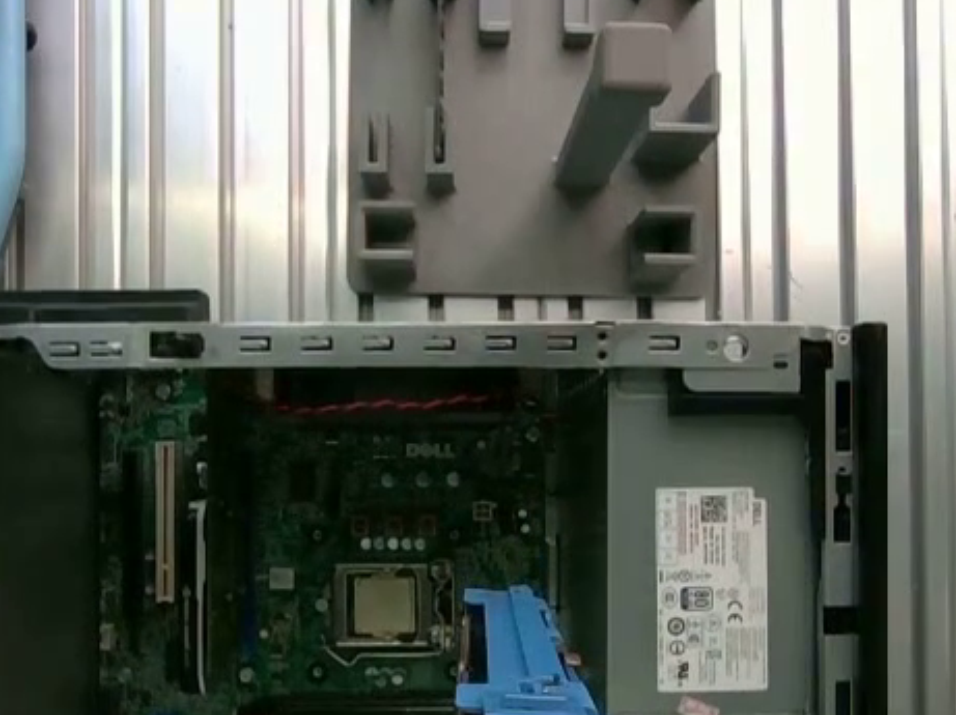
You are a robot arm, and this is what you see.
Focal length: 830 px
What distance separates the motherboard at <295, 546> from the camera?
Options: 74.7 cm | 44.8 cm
44.8 cm
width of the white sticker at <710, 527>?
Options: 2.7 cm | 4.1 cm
4.1 cm
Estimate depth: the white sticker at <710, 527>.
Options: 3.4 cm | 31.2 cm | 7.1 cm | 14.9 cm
31.2 cm
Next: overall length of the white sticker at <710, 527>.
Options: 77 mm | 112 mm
77 mm
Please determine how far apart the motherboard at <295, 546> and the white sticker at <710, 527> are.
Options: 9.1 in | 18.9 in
9.1 in
